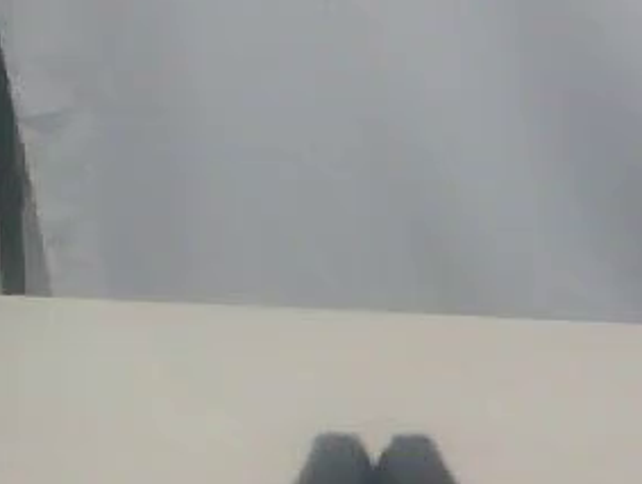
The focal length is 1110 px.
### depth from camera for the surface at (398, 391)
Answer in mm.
Depth: 605mm.

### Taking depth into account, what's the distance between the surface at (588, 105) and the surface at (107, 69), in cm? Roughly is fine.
They're about 33cm apart.

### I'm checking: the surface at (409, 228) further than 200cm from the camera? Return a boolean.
False

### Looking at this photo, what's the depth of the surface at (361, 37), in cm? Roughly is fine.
It's about 75cm away.

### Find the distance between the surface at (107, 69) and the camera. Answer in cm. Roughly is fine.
The depth is 77cm.

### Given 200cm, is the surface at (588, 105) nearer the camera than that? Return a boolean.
True

